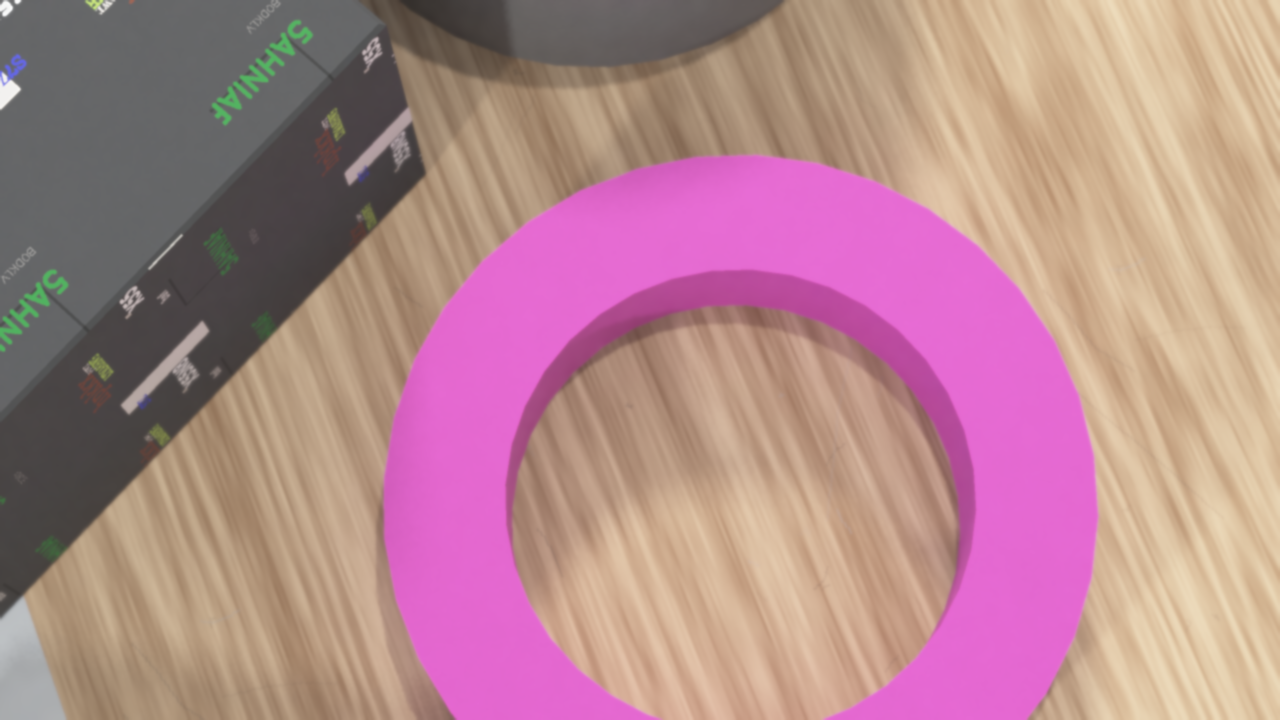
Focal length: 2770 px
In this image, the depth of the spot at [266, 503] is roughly 19 inches.
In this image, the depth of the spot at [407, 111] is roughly 18 inches.
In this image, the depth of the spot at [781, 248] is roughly 18 inches.
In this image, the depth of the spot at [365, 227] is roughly 19 inches.
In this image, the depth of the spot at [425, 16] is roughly 19 inches.
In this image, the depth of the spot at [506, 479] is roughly 18 inches.
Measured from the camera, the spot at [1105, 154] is 19 inches away.
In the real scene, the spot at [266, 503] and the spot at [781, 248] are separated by 4 inches, point to point.
